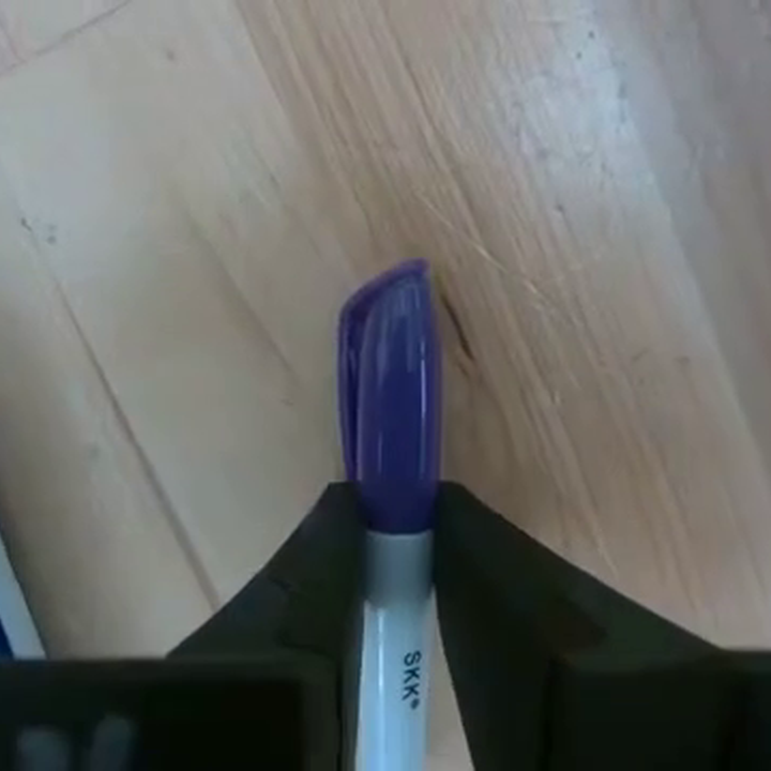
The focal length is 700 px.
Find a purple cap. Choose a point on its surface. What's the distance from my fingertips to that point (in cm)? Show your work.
Where the fingertips would meet: pixel (396, 507), depth ≈ 10.9 cm
Purple cap: pixel (386, 330), depth ≈ 9.7 cm
Ahead = object depth − fingertip depth = 9.7 − 10.9 = -1.2 cm
Right of the fingertips ≈ -0.3 cm
Down from the fingertips ≈ -2.7 cm
Total distance = √(ahead² + right² + down²) = √((-1.2)² + (-0.3)² + (-2.7)²) = 3.0 cm
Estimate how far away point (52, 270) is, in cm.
10.3
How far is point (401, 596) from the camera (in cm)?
10.1
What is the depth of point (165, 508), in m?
0.11
